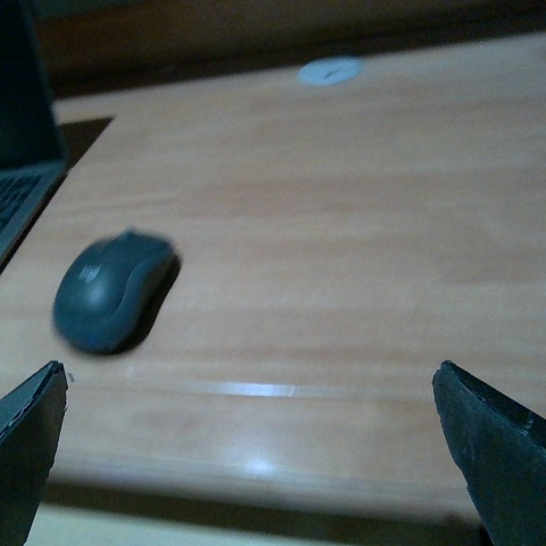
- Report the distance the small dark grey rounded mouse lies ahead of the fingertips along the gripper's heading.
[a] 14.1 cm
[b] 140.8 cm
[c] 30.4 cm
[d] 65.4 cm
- [a] 14.1 cm
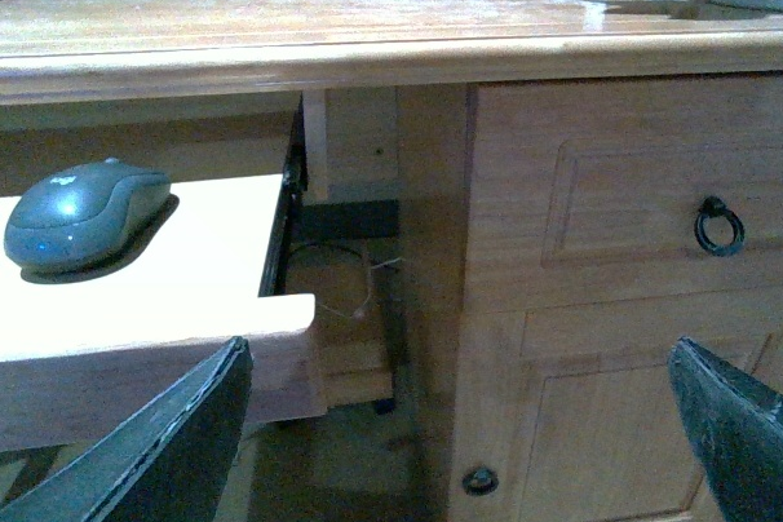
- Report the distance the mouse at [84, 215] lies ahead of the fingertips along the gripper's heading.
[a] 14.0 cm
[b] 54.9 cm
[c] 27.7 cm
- [a] 14.0 cm
